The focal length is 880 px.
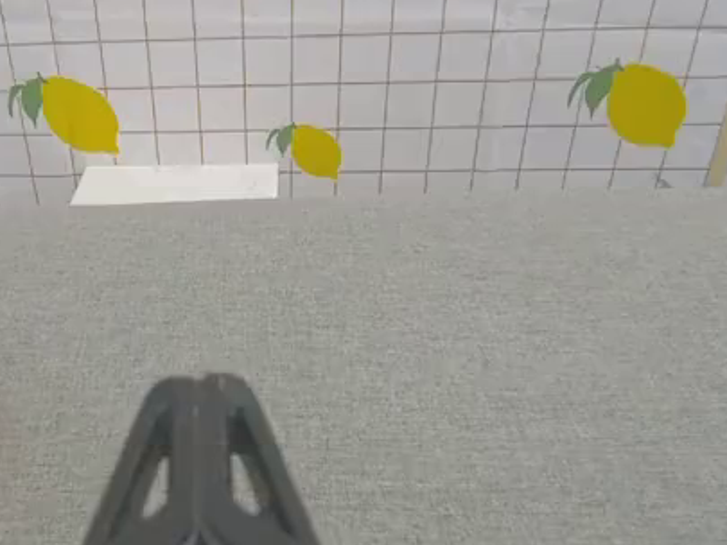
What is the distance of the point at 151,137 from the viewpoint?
943 mm

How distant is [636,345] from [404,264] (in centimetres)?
9.9

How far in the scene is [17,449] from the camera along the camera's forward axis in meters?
0.285

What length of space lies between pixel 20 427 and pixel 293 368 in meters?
0.102

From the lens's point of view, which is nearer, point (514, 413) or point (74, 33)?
point (514, 413)

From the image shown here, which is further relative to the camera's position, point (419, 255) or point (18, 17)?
point (18, 17)

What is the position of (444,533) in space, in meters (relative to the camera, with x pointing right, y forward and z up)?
(0.023, 0.269, -0.078)

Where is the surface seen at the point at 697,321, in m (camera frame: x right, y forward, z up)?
(0.124, 0.370, -0.020)

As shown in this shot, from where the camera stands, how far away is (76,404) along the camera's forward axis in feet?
1.004

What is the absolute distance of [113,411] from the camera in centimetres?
30.4

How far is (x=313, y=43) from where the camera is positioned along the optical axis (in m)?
0.907

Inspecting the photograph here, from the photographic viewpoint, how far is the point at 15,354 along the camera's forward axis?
0.329 m

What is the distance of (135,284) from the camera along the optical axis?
0.378 m

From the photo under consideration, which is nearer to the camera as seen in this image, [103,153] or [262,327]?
[262,327]

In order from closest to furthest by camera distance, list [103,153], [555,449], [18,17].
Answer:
[555,449] < [18,17] < [103,153]

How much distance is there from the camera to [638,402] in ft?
1.067

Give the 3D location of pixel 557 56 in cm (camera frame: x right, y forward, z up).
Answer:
(18.1, 94.0, 21.0)

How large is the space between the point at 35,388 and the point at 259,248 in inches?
5.28

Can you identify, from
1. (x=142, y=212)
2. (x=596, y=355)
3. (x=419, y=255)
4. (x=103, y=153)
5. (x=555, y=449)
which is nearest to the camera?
(x=555, y=449)

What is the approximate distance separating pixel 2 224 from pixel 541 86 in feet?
2.131

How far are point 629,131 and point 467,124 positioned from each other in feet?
0.532

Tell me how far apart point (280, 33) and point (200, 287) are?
57.5 cm

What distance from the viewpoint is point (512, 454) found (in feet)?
0.979
